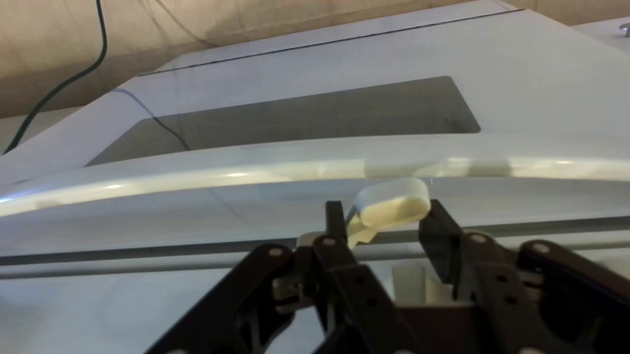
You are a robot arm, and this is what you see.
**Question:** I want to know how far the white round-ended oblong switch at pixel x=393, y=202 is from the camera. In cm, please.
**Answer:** 15.7 centimeters.

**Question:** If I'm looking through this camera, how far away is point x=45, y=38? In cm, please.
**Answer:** 103.5 centimeters.

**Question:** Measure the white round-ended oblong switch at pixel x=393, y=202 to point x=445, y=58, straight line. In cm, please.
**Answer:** 38.6 centimeters.

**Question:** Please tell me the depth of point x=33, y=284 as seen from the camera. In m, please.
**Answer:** 0.229 meters.

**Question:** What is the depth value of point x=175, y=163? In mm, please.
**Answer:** 231 millimeters.

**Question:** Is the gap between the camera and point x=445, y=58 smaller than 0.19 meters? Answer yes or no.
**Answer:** No.

